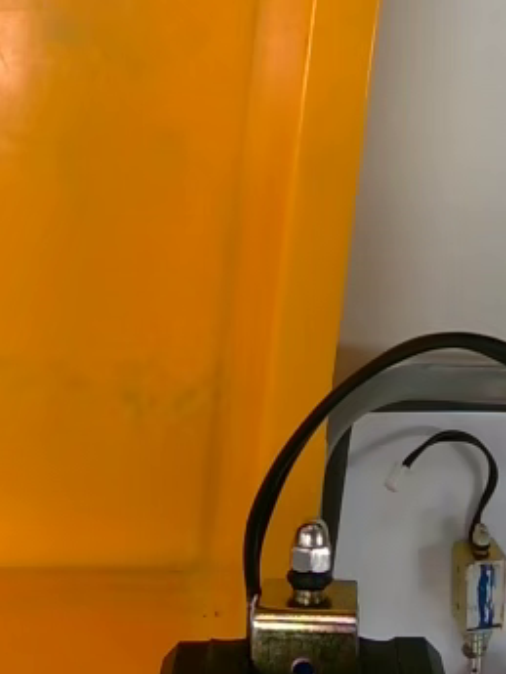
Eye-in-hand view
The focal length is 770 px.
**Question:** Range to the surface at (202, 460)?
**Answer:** 25.3 centimetres

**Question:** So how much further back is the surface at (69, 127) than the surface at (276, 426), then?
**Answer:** 3.9 centimetres

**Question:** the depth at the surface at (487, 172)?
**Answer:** 24.3 centimetres

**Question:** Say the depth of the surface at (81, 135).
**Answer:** 22.2 centimetres

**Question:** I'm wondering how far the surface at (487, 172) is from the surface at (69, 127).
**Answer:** 13.0 centimetres

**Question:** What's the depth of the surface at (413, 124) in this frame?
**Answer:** 23.6 centimetres

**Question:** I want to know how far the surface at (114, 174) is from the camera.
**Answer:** 22.6 centimetres

